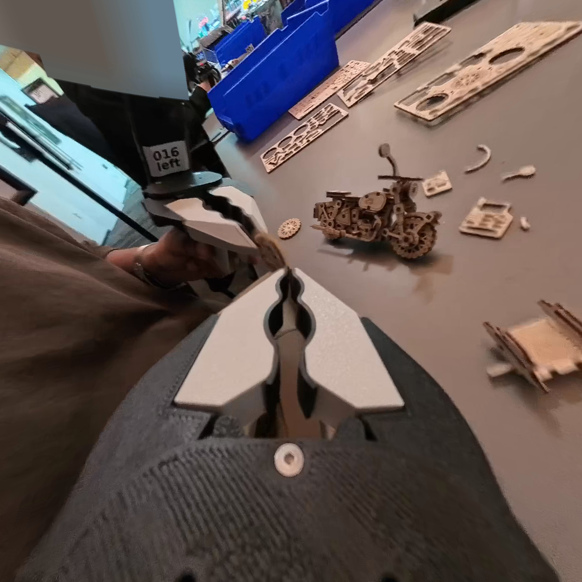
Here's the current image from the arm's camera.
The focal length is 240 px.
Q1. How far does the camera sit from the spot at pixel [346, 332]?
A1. 8.7 centimetres

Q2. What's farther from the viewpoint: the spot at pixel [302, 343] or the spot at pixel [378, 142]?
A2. The spot at pixel [378, 142]

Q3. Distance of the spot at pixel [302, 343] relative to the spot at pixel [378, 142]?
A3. 28.4 centimetres

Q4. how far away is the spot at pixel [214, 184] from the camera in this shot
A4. 23.4 centimetres

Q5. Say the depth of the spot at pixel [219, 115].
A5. 66.0 centimetres

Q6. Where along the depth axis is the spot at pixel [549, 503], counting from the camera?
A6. 11.2 centimetres

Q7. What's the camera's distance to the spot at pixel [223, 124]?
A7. 63.5 centimetres

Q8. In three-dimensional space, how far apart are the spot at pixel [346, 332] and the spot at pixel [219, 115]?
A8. 78.3 centimetres

